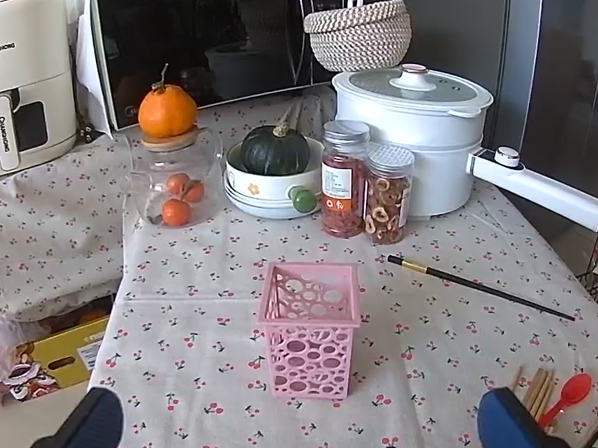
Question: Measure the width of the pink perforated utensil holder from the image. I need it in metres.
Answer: 0.068

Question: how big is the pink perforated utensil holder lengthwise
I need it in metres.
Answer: 0.120

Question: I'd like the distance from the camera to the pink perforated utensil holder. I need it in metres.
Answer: 0.384

